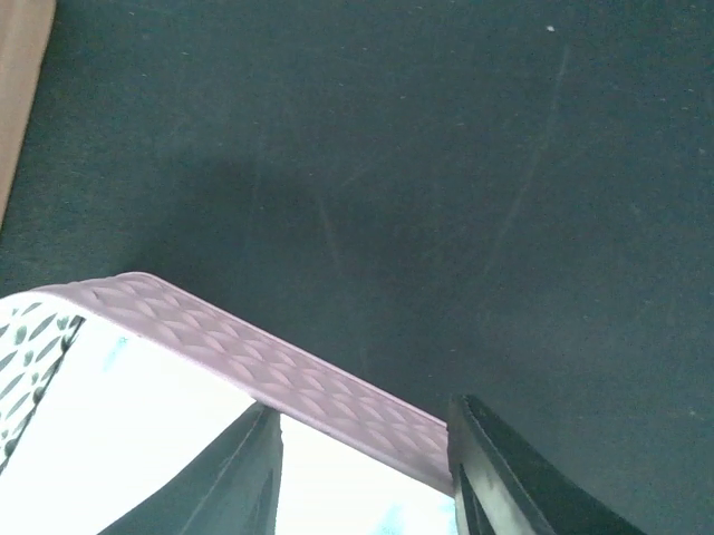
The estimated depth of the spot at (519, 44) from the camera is 13 centimetres.
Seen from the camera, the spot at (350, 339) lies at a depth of 14 centimetres.
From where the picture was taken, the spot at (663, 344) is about 14 centimetres away.
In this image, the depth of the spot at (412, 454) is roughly 10 centimetres.
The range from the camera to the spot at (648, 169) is 14 centimetres.
